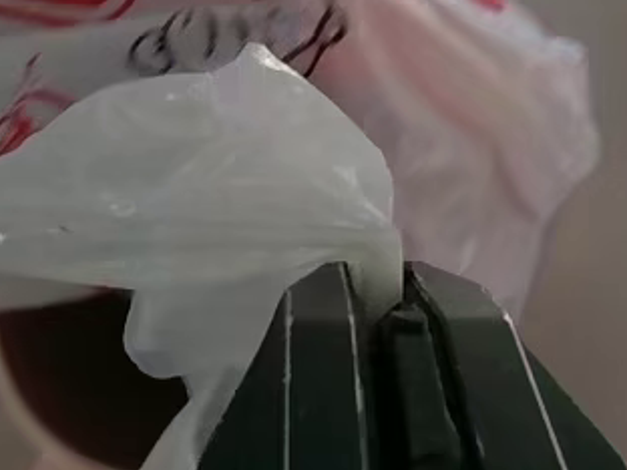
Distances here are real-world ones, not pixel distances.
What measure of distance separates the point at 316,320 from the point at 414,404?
0.014 metres

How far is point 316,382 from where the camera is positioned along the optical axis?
67 millimetres

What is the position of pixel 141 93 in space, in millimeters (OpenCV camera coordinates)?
(-26, -21, 117)

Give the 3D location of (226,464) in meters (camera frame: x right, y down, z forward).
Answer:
(-0.007, 0.018, 0.061)

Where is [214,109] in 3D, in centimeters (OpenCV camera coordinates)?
(-1.4, -1.8, 11.1)

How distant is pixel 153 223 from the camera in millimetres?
111

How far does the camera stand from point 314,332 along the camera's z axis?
74mm

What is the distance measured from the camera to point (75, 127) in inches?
4.73

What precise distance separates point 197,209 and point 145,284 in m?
0.014

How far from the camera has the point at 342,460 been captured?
0.060 meters

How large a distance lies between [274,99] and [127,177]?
24 mm

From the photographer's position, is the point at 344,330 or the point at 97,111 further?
the point at 97,111

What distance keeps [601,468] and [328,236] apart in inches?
1.76

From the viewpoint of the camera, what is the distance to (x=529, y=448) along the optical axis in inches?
2.45

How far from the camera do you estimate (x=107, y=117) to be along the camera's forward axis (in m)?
0.118

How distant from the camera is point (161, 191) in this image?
0.111m

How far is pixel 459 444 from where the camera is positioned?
0.209 ft

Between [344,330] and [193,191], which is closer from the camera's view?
[344,330]

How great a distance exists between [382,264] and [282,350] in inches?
0.99

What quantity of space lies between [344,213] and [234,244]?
0.017m
